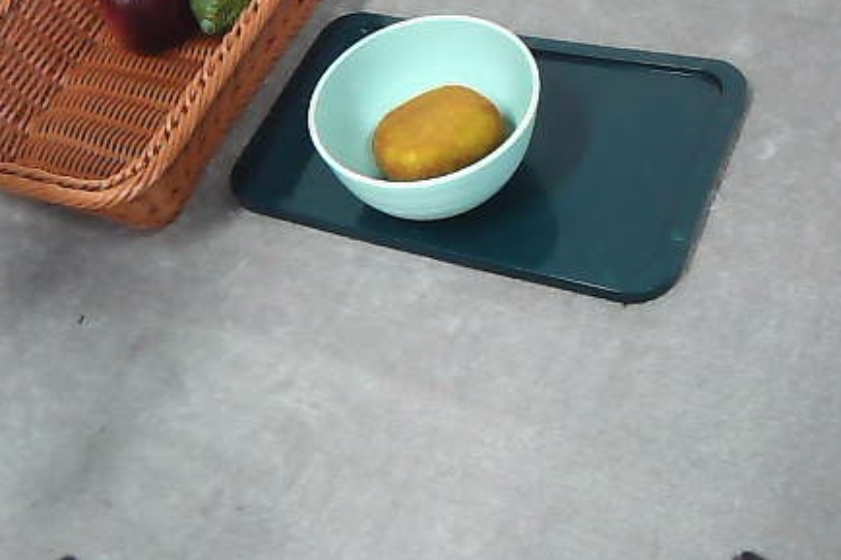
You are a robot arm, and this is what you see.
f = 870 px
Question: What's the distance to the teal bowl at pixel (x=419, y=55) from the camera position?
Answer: 483mm

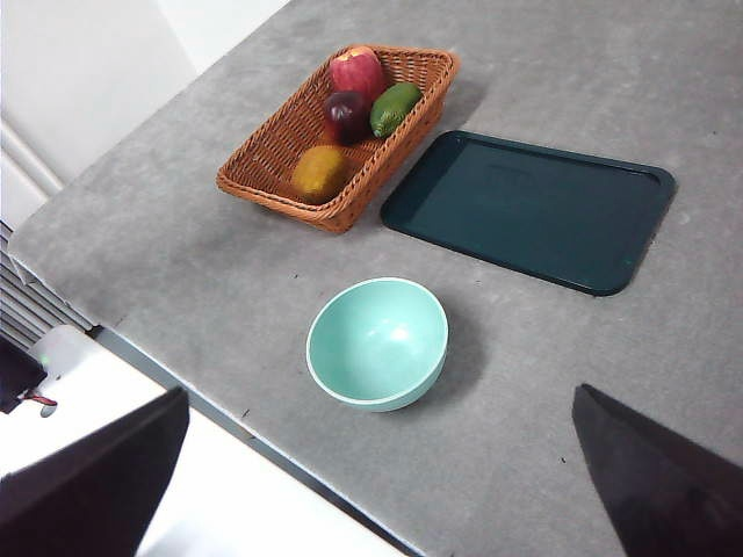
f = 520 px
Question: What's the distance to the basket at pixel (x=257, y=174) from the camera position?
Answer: 646mm

